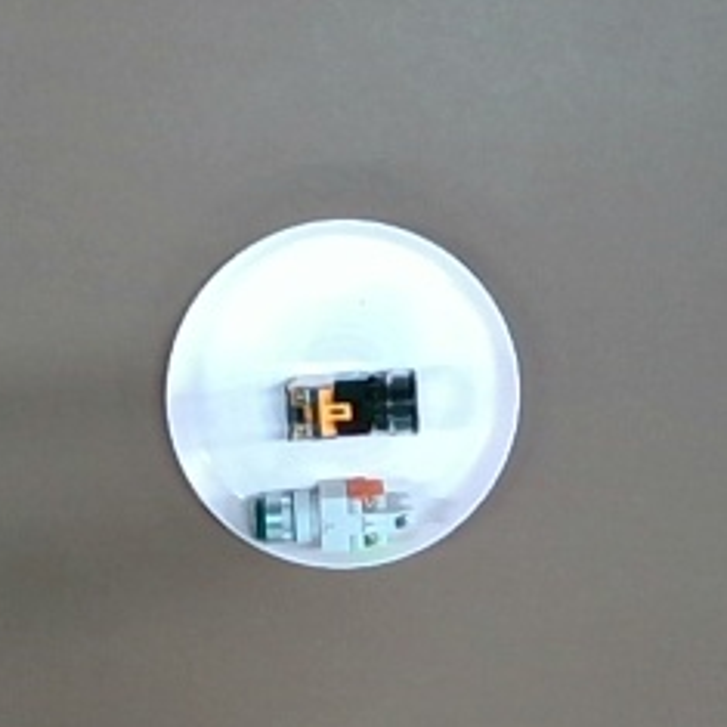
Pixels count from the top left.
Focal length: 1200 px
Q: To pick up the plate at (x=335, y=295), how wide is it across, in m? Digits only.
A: 0.186
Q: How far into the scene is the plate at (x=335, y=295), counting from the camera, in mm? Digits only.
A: 633
